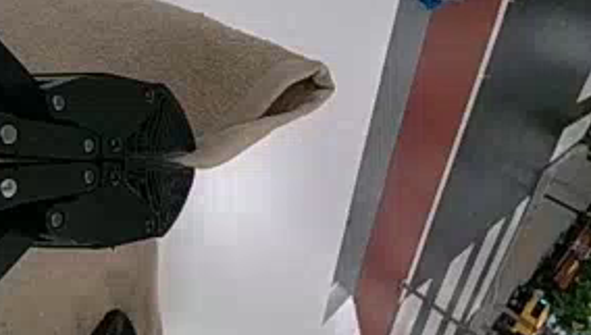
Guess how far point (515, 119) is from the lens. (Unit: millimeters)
It's roughly 3873 millimeters from the lens.
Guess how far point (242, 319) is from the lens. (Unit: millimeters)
It's roughly 689 millimeters from the lens.
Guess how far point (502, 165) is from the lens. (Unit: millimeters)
It's roughly 4205 millimeters from the lens.
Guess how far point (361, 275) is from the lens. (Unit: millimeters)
It's roughly 3567 millimeters from the lens.
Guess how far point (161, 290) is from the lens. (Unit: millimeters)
It's roughly 540 millimeters from the lens.
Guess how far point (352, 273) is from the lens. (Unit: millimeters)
It's roughly 3381 millimeters from the lens.
